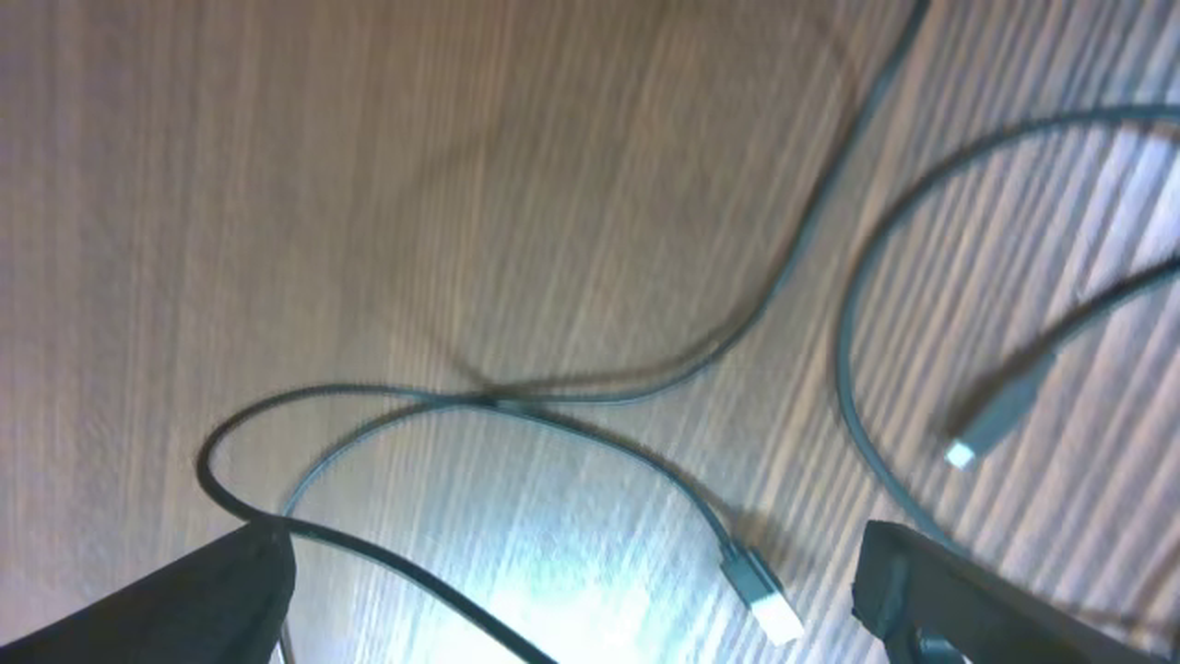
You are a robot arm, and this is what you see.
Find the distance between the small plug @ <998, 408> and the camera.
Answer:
Close to 6.9 inches.
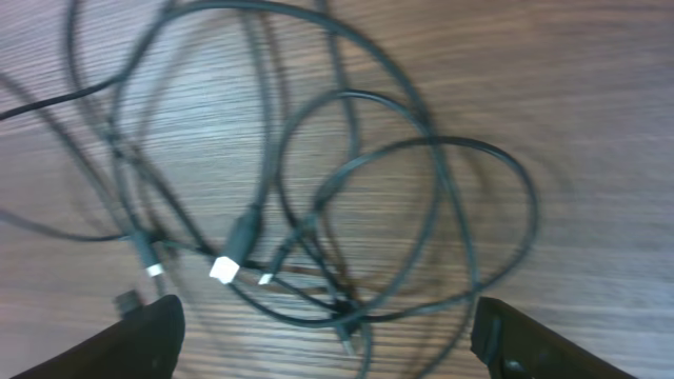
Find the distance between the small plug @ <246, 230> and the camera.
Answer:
Close to 7.5 inches.
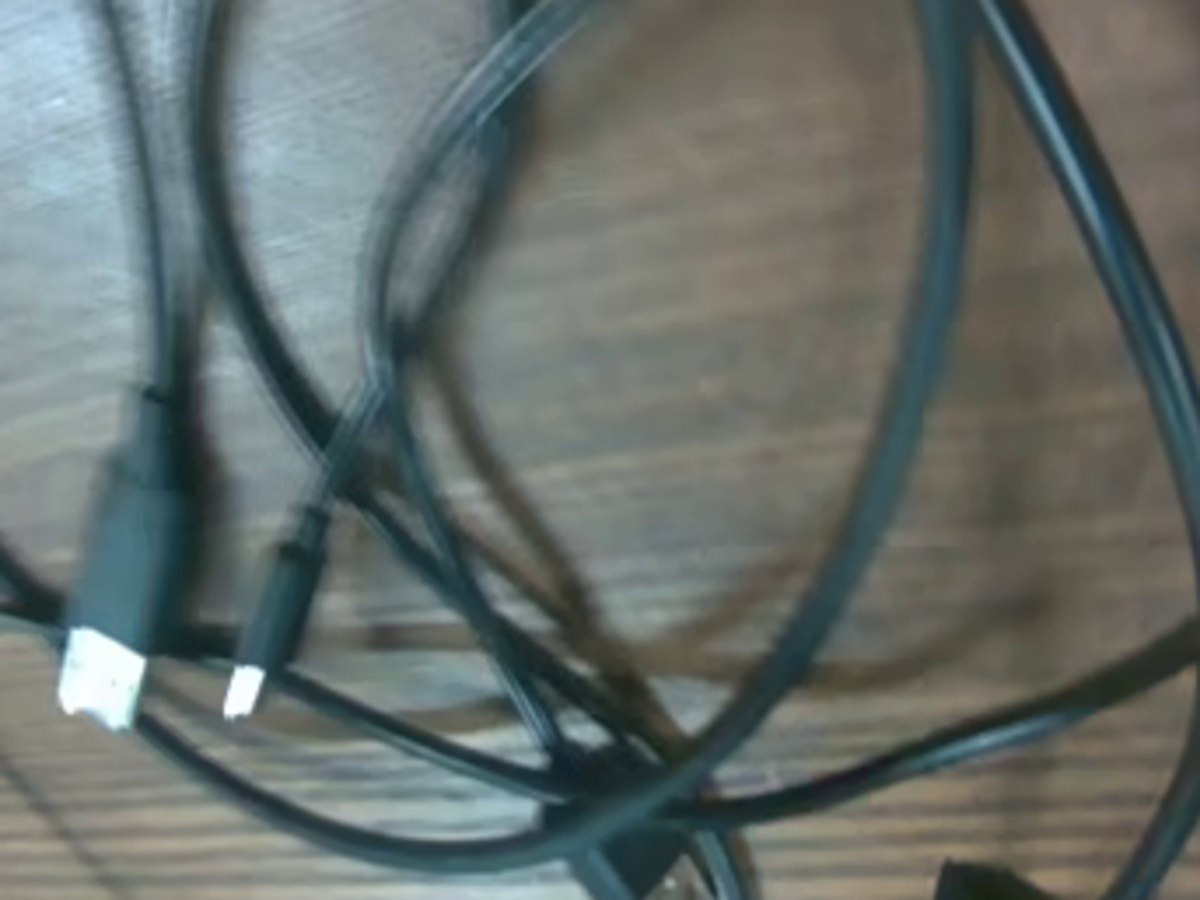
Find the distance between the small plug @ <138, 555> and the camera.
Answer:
Close to 6.0 inches.
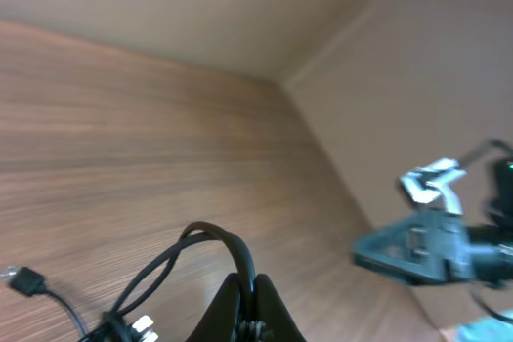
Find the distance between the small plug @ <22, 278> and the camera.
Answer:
Close to 10.9 inches.
